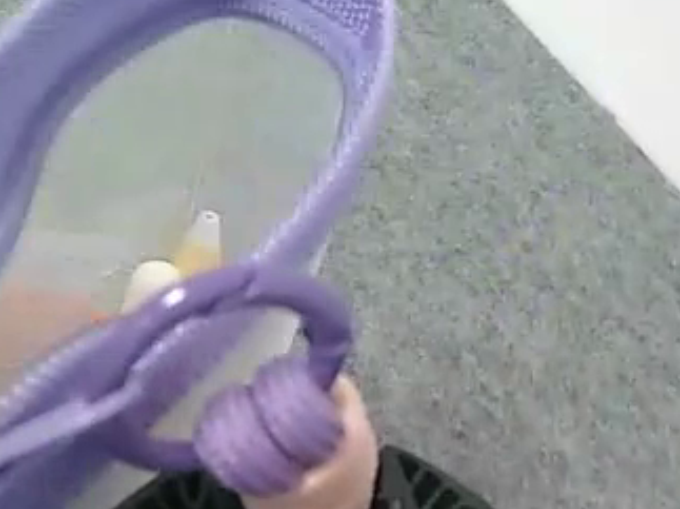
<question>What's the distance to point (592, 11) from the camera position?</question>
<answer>17.9 inches, roughly.</answer>
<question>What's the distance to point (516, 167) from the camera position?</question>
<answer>16.6 inches, roughly.</answer>
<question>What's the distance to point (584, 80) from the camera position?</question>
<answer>18.7 inches, roughly.</answer>
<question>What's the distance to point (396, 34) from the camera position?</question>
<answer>17.4 inches, roughly.</answer>
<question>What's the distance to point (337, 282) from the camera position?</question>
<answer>14.1 inches, roughly.</answer>
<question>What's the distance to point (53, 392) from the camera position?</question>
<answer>4.3 inches, roughly.</answer>
